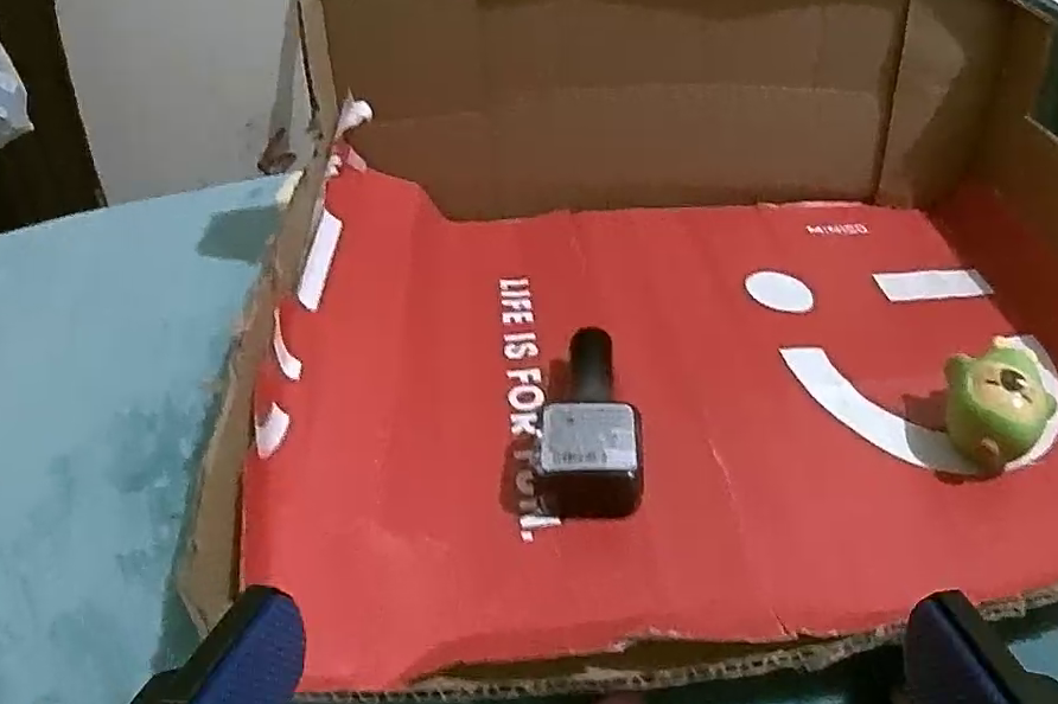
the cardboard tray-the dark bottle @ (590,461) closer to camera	The dark bottle
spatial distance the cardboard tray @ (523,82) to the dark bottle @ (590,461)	7.7 in
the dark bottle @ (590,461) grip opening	1.2 in
